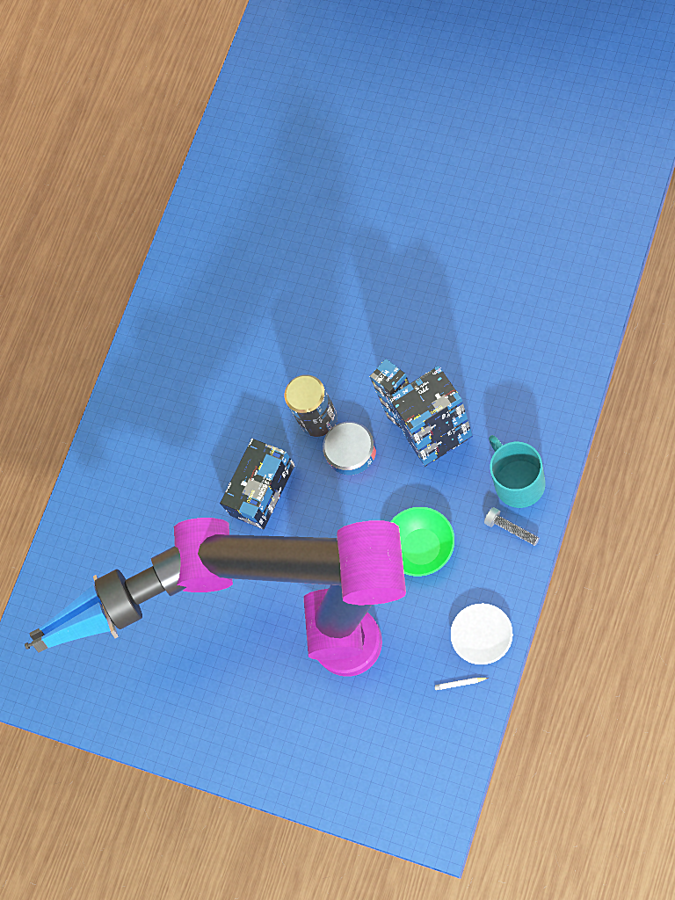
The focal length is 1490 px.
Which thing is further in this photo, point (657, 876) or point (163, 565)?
point (657, 876)

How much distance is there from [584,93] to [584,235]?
0.916 ft

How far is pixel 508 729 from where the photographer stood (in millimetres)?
2974

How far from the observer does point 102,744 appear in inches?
93.76

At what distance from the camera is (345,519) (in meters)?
2.432

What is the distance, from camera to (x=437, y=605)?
2356 mm

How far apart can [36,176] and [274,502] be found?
153.1cm

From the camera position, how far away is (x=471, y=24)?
106.38 inches

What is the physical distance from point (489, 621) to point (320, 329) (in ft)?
1.943

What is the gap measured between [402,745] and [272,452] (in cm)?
51.3

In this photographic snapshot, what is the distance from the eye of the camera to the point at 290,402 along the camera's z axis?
93.90 inches

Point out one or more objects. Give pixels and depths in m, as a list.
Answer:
- box (431, 416): 2.273 m
- bolt (509, 526): 2.355 m

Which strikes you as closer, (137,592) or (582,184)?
(137,592)

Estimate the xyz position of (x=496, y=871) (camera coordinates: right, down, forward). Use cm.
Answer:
(30.9, 82.0, 288.9)

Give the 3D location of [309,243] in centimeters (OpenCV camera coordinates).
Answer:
(-4.9, -36.3, 261.4)

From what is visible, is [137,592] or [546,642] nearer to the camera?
[137,592]

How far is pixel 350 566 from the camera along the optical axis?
1913mm

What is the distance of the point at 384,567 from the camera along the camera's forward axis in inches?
74.96
